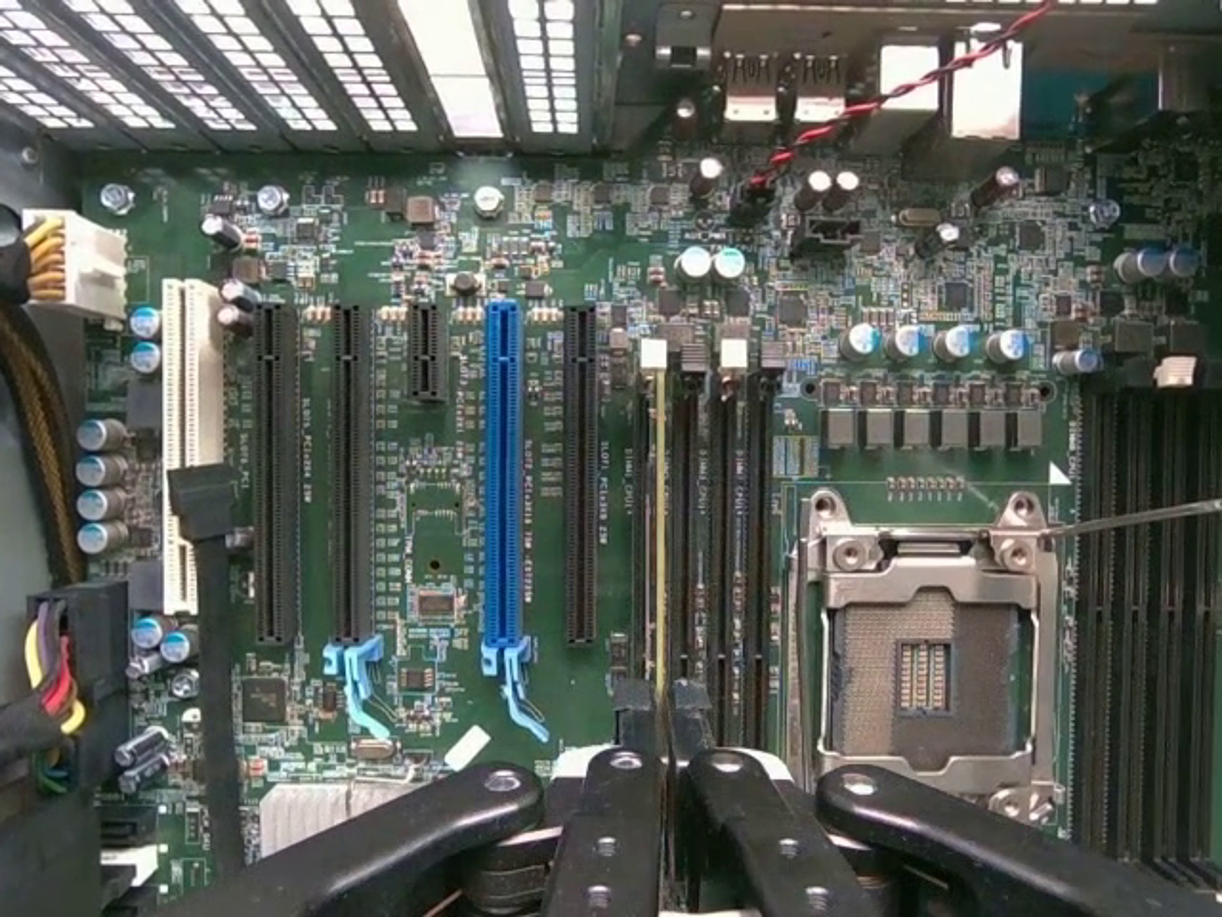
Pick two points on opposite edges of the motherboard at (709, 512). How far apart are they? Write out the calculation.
True size ≈ 27.2 cm
Edge pixels: (82, 529), (1080, 502)
Apparent size = √((1080 − 82)² + (529 − 502)²) = 998 px
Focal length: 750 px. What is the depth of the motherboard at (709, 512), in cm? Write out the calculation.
Depth = focal length × true size / apparent size = 750 × 27.2 / 998 = 20.4 cm
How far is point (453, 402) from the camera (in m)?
0.21
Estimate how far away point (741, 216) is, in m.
0.20
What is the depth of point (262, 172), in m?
0.20
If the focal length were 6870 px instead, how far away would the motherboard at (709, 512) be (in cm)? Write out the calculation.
Depth = focal length × true size / apparent size = 6870 × 27.2 / 998 = 187.2 cm
